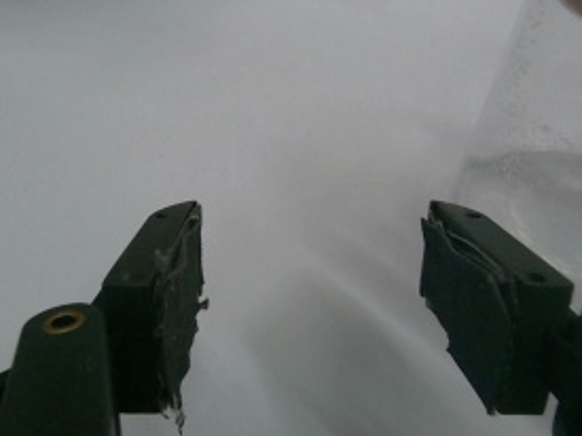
Between the spot at (x=532, y=77) and the spot at (x=210, y=142), the one more in the foreground is the spot at (x=532, y=77).
Relative to the camera, the spot at (x=155, y=341) sits at a depth of 71 mm.
Of the pair the spot at (x=28, y=123) and the spot at (x=174, y=362), the one farther out is the spot at (x=28, y=123).
The spot at (x=58, y=229) appears at a camera distance of 152 mm.
From the lens, the spot at (x=538, y=424) is about 115 mm away.
The spot at (x=532, y=77) lies at a distance from the spot at (x=210, y=142) of about 115 mm.
